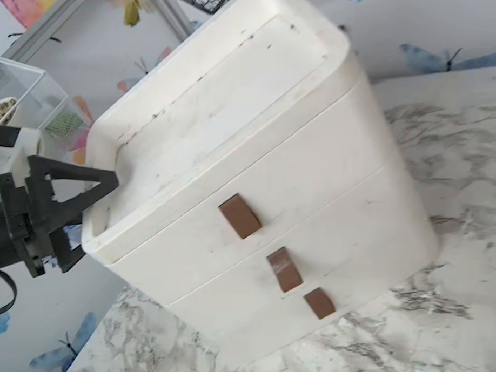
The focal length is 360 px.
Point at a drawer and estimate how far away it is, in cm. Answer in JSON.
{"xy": [342, 146], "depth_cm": 27.9}
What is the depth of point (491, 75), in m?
0.482
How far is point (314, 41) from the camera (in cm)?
28.4
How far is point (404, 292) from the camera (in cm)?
38.8
